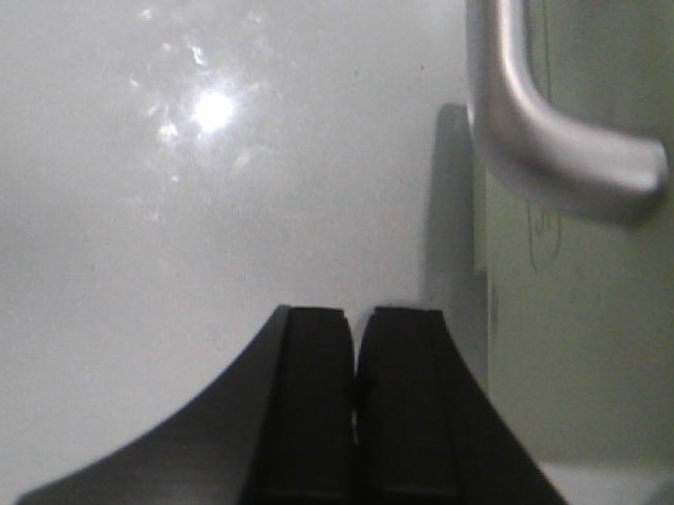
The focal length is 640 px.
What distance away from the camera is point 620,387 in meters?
0.162

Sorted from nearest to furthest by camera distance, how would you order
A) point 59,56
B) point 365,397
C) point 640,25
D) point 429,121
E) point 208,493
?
point 208,493 → point 365,397 → point 640,25 → point 59,56 → point 429,121

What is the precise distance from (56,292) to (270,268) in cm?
10.7

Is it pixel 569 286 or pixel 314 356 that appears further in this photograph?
pixel 569 286

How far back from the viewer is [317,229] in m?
0.364

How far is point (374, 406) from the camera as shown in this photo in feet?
0.288

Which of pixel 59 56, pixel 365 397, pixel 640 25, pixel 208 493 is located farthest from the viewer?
pixel 59 56

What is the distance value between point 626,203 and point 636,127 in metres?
0.022

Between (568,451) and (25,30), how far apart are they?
1.143 ft

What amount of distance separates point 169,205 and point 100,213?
1.37 inches

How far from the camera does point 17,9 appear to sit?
0.362 m

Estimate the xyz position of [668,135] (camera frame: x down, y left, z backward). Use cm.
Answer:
(-2.6, -7.4, -14.0)

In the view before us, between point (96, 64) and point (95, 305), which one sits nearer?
point (95, 305)

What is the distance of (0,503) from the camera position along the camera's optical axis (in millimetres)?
298

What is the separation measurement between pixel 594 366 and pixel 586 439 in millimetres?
21

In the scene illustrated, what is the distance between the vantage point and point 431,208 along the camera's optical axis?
38.0 centimetres

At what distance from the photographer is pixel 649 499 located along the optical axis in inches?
13.85

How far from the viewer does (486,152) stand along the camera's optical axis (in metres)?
0.154

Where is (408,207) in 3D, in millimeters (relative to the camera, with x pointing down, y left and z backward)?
(-27, -43, -377)

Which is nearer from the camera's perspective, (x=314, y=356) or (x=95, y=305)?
(x=314, y=356)

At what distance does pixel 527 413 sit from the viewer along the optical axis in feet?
0.727

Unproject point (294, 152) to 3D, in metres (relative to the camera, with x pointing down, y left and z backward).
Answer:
(-0.059, 0.025, -0.374)

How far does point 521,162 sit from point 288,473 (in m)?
0.096
